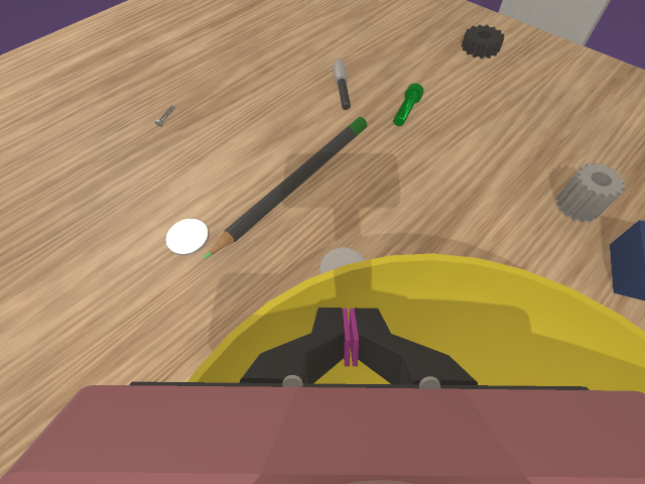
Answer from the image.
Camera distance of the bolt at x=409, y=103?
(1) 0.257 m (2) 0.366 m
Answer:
1
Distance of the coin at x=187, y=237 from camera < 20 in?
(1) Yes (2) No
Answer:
1
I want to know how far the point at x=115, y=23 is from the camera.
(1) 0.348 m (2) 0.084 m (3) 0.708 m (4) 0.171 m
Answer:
1
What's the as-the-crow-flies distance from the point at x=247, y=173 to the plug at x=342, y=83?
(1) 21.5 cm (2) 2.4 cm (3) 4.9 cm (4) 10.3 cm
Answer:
4
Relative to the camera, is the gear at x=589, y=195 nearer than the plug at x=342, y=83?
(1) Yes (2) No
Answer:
1
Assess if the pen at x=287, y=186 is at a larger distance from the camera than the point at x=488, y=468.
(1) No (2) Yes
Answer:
2
